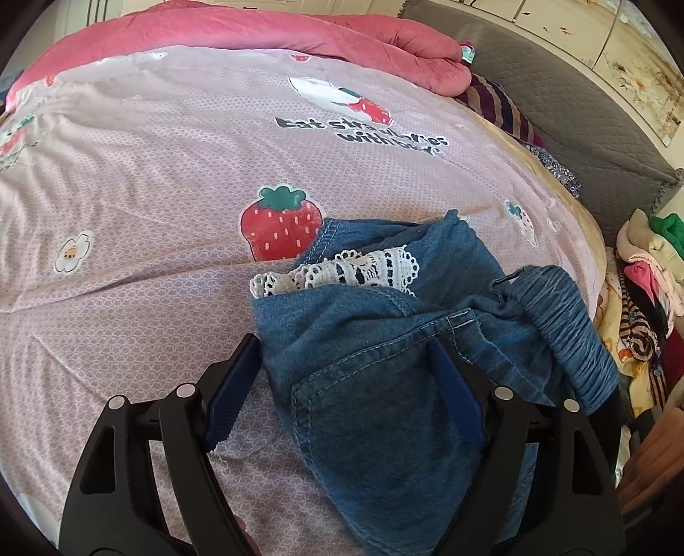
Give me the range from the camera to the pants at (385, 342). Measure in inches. 3.7
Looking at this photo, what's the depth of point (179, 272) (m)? 0.123
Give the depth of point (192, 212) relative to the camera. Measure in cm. 14.9
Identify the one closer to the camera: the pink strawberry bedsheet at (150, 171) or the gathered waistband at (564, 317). gathered waistband
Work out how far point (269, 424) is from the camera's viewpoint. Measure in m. 0.097
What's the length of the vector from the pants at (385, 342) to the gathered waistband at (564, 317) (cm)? 9.4
